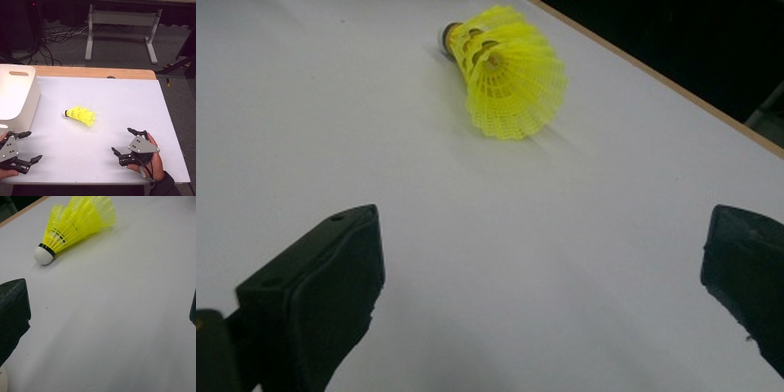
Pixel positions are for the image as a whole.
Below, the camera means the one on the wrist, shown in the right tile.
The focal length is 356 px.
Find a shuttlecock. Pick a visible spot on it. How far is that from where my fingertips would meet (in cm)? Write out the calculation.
Where the fingertips would meet: pixel (540, 223), depth ≈ 11.2 cm
Shuttlecock: pixel (507, 73), depth ≈ 23.7 cm
Ahead = object depth - fingertip depth = 23.7 - 11.2 = 12.5 cm
Right of the fingertips ≈ -1.2 cm
Down from the fingertips ≈ -9.1 cm
Total distance = sqrt(ahead^2 + right^2 + down^2) = sqrt(12.5^2 + (-1.2)^2 + (-9.1)^2) = 15.5 cm
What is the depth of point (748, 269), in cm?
7.6
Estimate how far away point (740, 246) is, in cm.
7.8
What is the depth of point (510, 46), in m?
0.219
